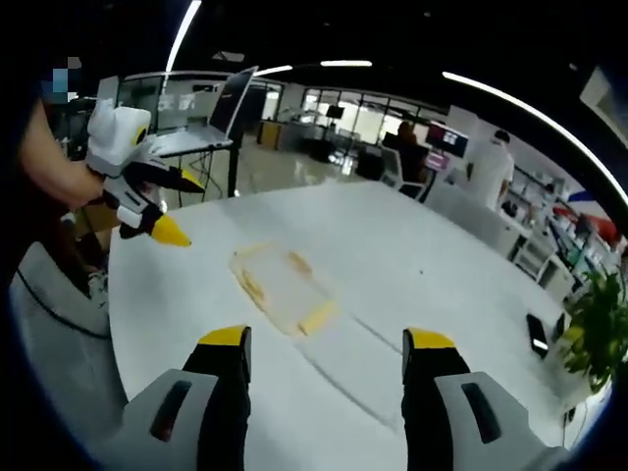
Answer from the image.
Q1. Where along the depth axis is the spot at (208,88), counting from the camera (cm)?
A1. 382.6 centimeters

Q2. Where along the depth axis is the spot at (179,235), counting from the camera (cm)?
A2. 18.8 centimeters

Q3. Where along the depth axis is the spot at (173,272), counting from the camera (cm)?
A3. 28.1 centimeters

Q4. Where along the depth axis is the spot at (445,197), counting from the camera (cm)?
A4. 91.4 centimeters

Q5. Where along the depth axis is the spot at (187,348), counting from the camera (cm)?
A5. 19.1 centimeters

